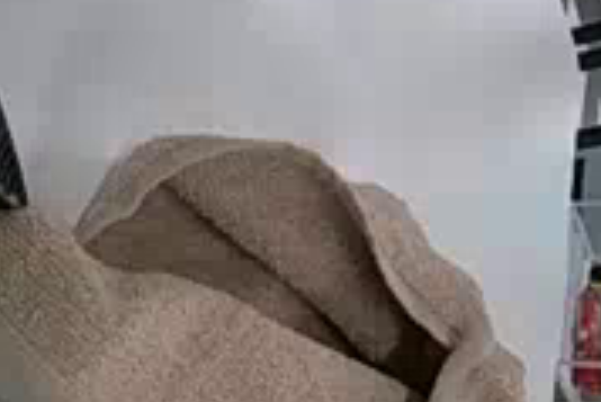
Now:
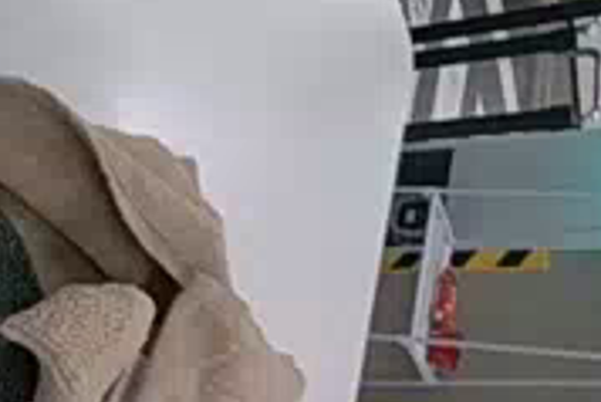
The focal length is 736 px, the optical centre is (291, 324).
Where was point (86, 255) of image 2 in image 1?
[332, 323]
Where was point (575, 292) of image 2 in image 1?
out of view
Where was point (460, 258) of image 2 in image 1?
out of view
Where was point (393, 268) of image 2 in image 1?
hidden
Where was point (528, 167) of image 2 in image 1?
out of view
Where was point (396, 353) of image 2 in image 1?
hidden
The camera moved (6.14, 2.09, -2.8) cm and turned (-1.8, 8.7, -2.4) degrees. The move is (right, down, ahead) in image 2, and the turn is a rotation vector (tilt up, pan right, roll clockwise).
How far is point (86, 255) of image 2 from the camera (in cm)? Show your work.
Match in image 1: (332, 323)
Lens distortion: small
Without the rotation = (332, 323) rotated by (1.8, -8.7, 2.4) degrees = (220, 299)
Disparity in x = 220 - 86 = 134 px
Pixels from centre = 220 - 291 = -71 px
Depth = (focal length · move right - pixels from centre · move ahead) / disparity = (736 · 6.14 - (-71) · (-2.8)) / 134 = (4519.04 - 198.8) / 134 = 4320.24 / 134 = 32.2 cm
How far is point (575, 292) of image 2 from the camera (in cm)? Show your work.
Match in image 1: out of view, so can't triangulate
Depth ≈ 240.5 cm
